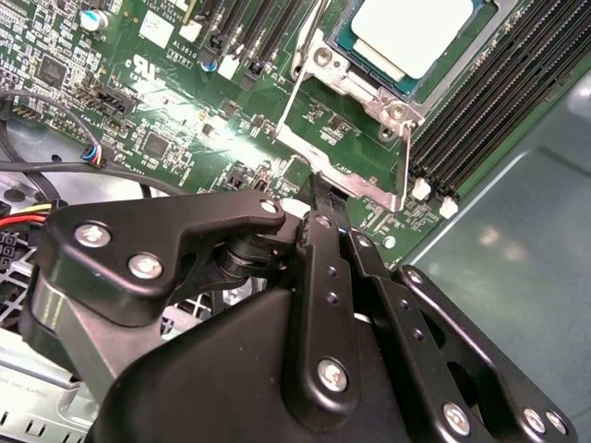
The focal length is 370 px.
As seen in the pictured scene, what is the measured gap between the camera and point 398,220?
221 millimetres

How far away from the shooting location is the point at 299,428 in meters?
0.058

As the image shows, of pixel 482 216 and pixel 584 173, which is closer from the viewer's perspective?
pixel 584 173

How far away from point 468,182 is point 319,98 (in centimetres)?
9.7

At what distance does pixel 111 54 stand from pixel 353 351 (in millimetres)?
179

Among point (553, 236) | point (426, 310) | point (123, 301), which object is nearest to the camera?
point (123, 301)

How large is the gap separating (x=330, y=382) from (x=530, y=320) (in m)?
0.186

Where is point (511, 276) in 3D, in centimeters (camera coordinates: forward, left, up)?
(17.4, -10.4, -2.7)

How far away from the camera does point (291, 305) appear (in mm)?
84

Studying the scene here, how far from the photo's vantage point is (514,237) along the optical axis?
172mm

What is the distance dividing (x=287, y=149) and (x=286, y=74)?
1.51 inches

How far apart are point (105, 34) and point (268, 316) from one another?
165mm

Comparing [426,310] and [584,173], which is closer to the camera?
[426,310]

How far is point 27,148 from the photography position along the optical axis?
0.210 m

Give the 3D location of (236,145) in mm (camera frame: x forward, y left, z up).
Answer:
(198, 31, 40)

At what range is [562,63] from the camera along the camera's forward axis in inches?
6.93

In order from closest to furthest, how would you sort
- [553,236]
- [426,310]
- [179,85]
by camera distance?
[426,310], [553,236], [179,85]

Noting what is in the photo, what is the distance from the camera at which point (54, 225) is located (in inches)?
2.63

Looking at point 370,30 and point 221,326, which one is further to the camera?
point 370,30

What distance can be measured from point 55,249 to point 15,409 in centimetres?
17.4

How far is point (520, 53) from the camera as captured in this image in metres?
0.174

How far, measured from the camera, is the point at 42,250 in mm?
67

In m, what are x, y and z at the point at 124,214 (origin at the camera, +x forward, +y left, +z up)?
(0.079, 0.037, 0.001)
